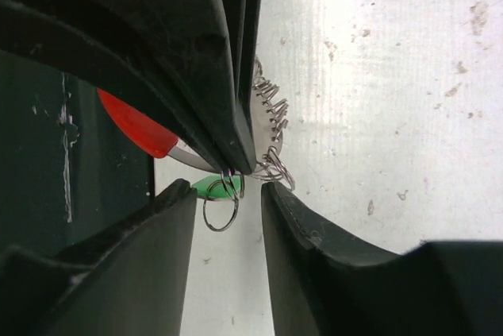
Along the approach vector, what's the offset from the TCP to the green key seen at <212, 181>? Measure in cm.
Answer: The green key seen at <212, 181> is 1.1 cm ahead.
